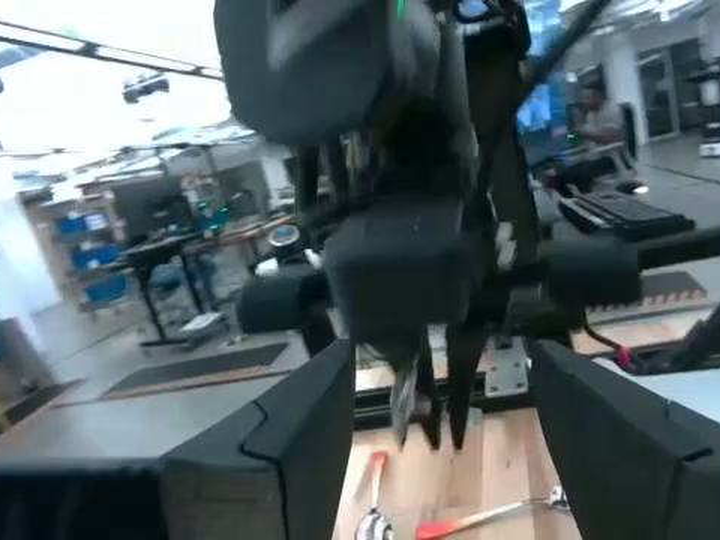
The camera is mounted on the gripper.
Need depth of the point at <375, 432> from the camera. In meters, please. 0.60 m
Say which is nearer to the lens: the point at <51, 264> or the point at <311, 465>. The point at <311, 465>
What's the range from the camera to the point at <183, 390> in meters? 3.54 m
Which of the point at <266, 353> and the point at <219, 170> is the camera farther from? The point at <219, 170>
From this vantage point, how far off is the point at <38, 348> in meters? 4.63 m
